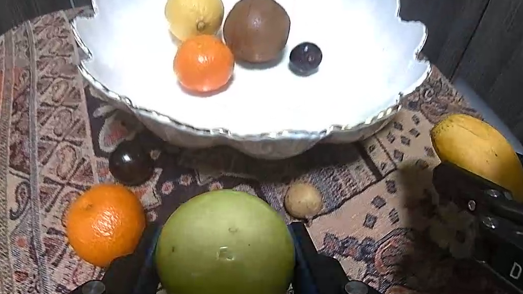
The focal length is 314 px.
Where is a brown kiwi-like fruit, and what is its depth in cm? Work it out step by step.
Pixel: (256, 28)
Edges: (223, 23), (287, 39)
Size in pixels = sqrt((287 - 223)**2 + (39 - 23)**2) = 66 px
True size ~ 5.4 cm
Depth = focal length * true size / size in pixels = 314 * 5.4 / 66 = 25.7 cm
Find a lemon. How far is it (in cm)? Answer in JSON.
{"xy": [193, 10], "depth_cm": 24.4}
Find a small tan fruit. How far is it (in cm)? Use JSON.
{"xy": [303, 200], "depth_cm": 18.0}
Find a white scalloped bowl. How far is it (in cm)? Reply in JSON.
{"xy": [371, 18], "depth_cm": 26.0}
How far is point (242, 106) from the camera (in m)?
0.237
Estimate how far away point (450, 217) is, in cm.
18.1
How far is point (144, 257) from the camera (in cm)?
9.2
